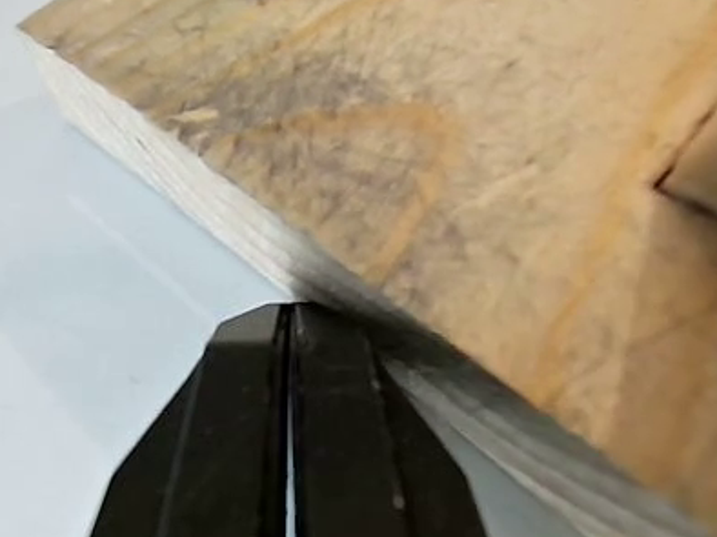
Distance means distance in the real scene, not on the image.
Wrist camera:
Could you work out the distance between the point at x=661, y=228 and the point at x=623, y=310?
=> 13 millimeters.
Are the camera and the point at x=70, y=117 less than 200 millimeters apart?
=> Yes.
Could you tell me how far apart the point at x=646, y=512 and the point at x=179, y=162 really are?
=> 85 millimeters.
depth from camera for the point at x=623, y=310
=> 70 millimeters.
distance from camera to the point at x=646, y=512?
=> 66 millimeters.
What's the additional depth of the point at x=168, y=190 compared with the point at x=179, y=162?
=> 21 millimeters.
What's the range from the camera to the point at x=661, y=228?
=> 75 millimeters.
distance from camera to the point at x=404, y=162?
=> 82 millimeters.
